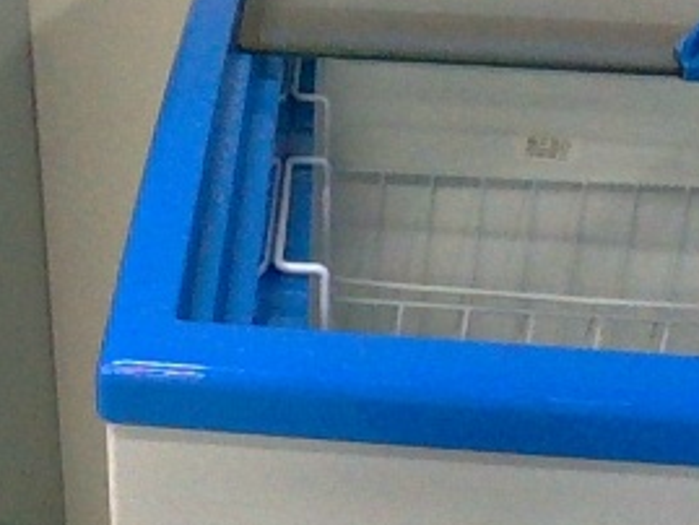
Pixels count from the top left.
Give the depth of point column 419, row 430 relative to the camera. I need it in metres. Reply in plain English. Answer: I'd estimate 0.301 m.
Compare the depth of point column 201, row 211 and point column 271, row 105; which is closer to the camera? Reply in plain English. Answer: point column 201, row 211
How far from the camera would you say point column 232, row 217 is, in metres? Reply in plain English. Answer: Roughly 0.390 m from the viewpoint.
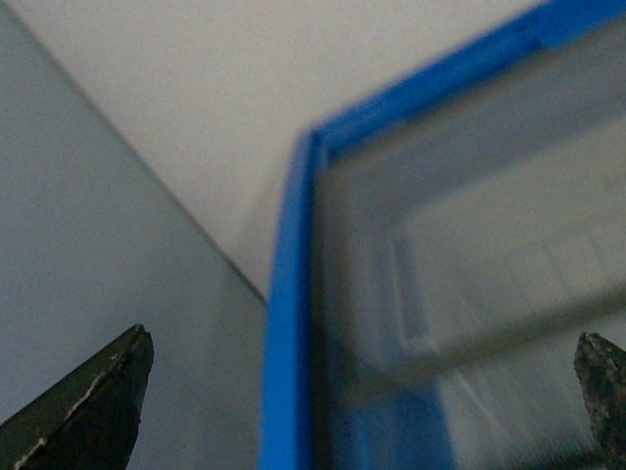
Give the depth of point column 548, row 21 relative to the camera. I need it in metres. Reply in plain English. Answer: I'd estimate 0.397 m.
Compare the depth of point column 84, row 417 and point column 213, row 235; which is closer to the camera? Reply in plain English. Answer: point column 84, row 417
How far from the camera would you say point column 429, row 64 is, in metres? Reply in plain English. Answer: Roughly 0.436 m from the viewpoint.
